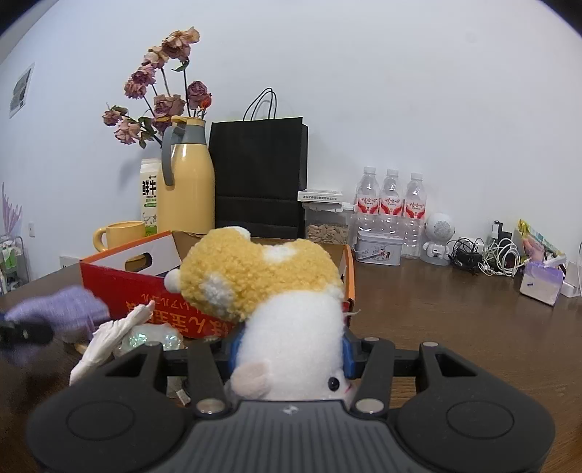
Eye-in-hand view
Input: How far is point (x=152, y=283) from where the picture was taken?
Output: 24.5 centimetres.
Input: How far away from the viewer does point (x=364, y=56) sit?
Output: 58.4 centimetres.
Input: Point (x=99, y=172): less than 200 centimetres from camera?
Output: Yep.
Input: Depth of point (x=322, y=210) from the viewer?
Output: 60.1 centimetres.
